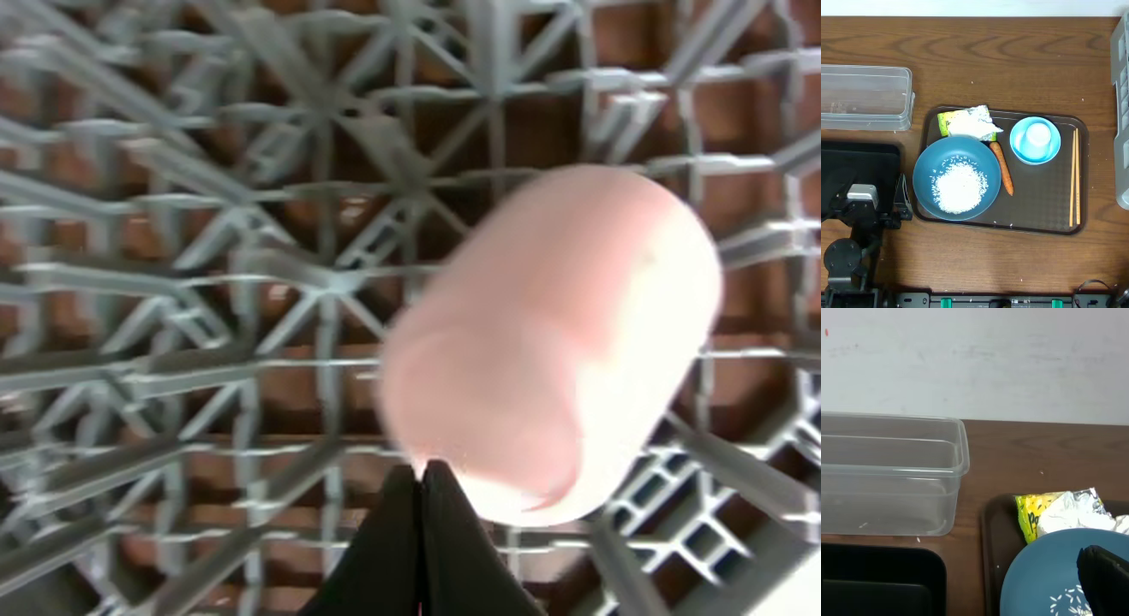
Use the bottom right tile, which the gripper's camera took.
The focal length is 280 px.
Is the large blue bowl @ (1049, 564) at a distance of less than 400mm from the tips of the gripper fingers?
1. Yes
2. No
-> 1.
